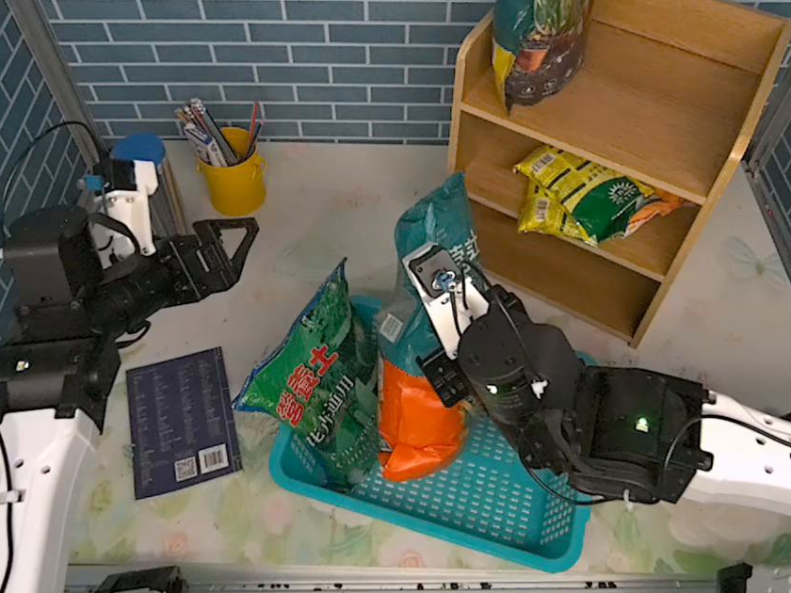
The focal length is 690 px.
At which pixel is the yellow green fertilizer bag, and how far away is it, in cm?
(558, 192), 89.1 cm
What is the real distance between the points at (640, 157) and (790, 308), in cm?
45.3
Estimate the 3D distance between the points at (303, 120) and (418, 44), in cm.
25.8
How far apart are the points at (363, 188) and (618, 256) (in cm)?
47.8
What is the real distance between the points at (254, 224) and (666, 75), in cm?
53.4
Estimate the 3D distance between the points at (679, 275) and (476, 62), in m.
0.422
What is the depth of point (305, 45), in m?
1.099
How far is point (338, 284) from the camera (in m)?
0.800
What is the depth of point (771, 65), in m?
0.769
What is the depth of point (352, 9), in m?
1.049
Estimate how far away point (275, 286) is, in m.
1.062
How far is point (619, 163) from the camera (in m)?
0.783
